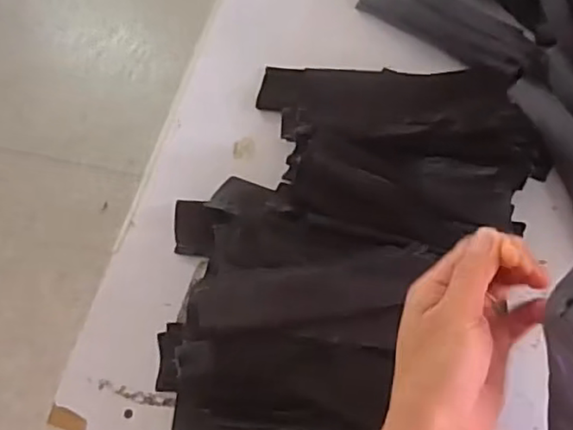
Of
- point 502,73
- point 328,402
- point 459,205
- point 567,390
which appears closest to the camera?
point 567,390

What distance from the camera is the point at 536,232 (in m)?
0.54

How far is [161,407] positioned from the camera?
0.55 meters

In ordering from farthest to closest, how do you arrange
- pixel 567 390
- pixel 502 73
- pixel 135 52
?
pixel 135 52 > pixel 502 73 > pixel 567 390

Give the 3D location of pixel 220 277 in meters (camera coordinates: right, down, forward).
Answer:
(-0.051, 0.050, 0.493)

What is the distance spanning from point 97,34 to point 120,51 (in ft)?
0.32

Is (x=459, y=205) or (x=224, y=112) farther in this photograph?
(x=224, y=112)

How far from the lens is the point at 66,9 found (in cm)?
186.2

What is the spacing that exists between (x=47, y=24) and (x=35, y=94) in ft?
0.77

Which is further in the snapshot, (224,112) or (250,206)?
(224,112)

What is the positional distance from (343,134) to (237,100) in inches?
6.03

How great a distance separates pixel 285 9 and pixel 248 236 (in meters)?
0.29

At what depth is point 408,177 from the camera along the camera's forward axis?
0.53 meters

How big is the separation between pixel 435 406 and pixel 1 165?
159.0 cm

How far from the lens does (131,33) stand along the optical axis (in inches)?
70.49

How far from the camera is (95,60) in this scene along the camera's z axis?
69.72 inches

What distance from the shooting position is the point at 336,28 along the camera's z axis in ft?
2.20

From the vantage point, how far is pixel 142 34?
5.879 ft

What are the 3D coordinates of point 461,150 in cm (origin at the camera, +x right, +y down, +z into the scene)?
(14.7, -5.3, 52.4)

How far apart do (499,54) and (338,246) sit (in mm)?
267

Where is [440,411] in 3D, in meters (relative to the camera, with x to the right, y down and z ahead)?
(0.084, 0.107, 0.332)

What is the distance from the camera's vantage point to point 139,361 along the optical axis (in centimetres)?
56.2
